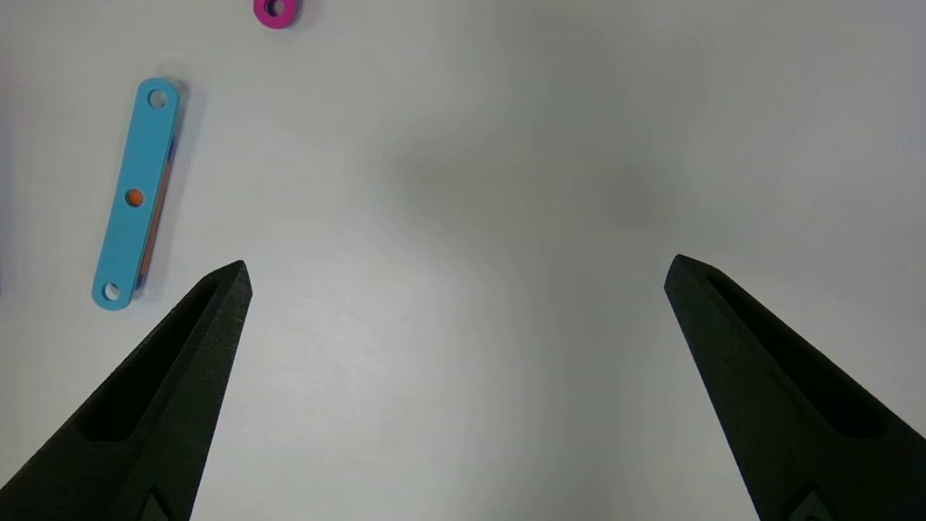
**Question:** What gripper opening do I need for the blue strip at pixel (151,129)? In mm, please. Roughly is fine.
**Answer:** 21

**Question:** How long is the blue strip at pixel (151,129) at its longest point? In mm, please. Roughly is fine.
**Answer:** 119

